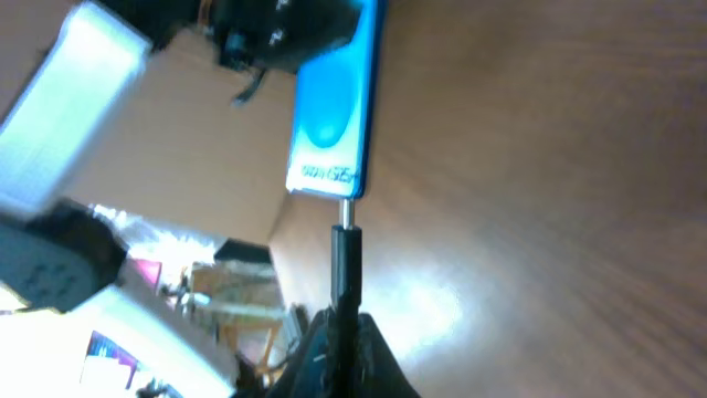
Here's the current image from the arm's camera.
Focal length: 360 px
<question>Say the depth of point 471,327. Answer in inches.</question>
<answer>Roughly 13.2in</answer>
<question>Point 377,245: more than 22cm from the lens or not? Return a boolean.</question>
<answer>True</answer>
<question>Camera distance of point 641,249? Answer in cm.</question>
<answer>Roughly 23.4cm</answer>
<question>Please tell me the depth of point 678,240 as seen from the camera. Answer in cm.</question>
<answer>Roughly 21.9cm</answer>
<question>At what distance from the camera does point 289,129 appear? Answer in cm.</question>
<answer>Roughly 91.3cm</answer>
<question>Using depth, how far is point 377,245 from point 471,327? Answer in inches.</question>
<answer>Roughly 8.0in</answer>
